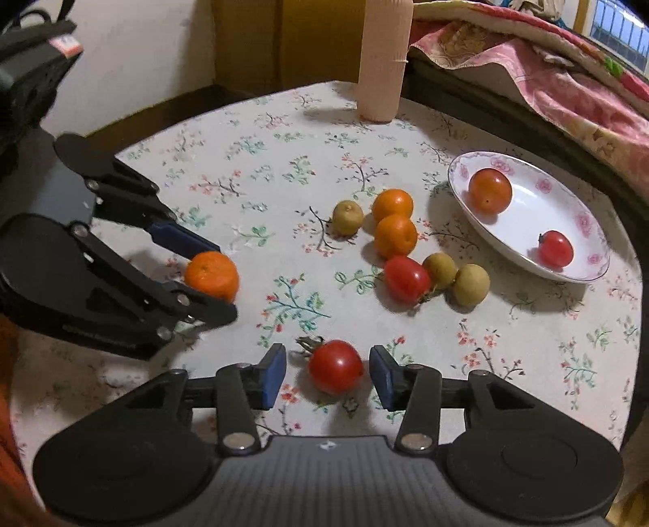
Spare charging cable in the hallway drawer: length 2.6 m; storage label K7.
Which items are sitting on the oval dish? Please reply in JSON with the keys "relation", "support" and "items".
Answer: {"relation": "on", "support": "oval dish", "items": ["round orange-red fruit", "small red tomato"]}
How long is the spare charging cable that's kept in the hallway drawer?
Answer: 2.6 m
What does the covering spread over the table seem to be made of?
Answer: Fabric
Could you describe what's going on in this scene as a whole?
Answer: Dark gripper jaws reach in from the bottom and the left over a table with a flower-patterned covering. Small red, orange and greenish round fruits are scattered about, with a couple more on a white dish. Pink patterned bedding is visible in the upper right.
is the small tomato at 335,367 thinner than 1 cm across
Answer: no
